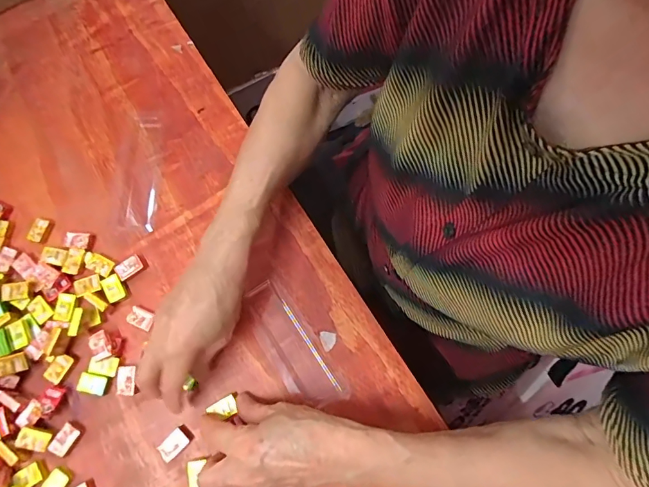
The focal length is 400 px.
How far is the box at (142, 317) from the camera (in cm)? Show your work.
Edges: (129, 313), (152, 324)
Actual size ~ 2.5 cm
Size in pixels = sqrt((152 - 129)**2 + (324 - 313)**2) = 25 px
Depth = focal length * actual size / size in pixels = 400 * 2.5 / 25 = 40.0 cm
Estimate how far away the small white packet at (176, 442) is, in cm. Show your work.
Edges: (187, 430), (161, 457)
Actual size ~ 3.3 cm
Size in pixels = sqrt((187 - 161)**2 + (457 - 430)**2) = 37 px
Depth = focal length * actual size / size in pixels = 400 * 3.3 / 37 = 35.7 cm
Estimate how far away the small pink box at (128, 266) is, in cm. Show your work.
Edges: (117, 275), (141, 259)
Actual size ~ 2.8 cm
Size in pixels = sqrt((141 - 117)**2 + (275 - 259)**2) = 29 px
Depth = focal length * actual size / size in pixels = 400 * 2.8 / 29 = 38.6 cm
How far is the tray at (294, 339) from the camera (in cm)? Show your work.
Edges: (251, 290), (328, 403)
Actual size ~ 12.8 cm
Size in pixels = sqrt((328 - 251)**2 + (403 - 290)**2) = 137 px
Depth = focal length * actual size / size in pixels = 400 * 12.8 / 137 = 37.4 cm
